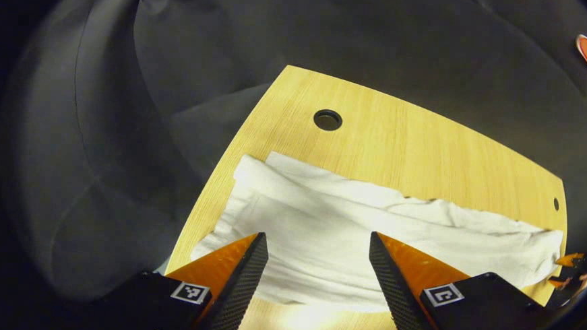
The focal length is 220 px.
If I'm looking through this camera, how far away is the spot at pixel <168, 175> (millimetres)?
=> I'd say 525 mm.
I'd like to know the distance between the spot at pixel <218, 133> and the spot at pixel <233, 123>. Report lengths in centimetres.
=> About 4.8 cm.
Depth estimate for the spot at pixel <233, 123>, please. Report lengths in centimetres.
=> About 50.6 cm.
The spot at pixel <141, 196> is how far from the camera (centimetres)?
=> I'd say 46.5 cm.
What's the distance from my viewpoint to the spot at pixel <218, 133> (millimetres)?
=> 509 mm, roughly.
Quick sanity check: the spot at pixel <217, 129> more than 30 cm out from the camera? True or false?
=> True
